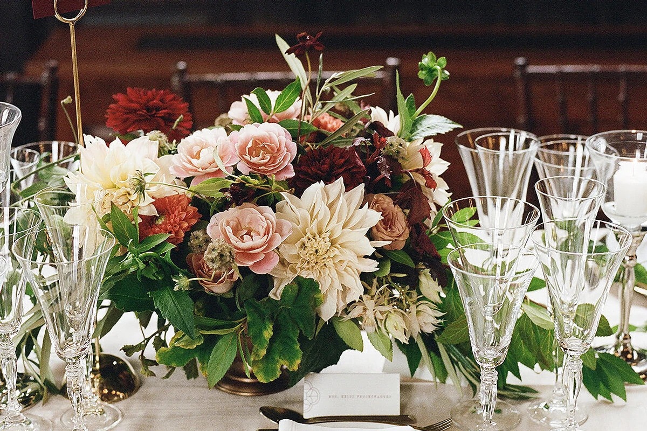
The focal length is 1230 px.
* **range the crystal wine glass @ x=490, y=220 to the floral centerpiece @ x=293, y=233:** 23.3 centimetres
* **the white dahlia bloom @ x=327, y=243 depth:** 110.3 centimetres
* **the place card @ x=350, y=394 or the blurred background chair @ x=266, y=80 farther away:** the blurred background chair
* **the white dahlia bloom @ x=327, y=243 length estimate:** 12.1 centimetres
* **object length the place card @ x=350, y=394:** 9.1 centimetres
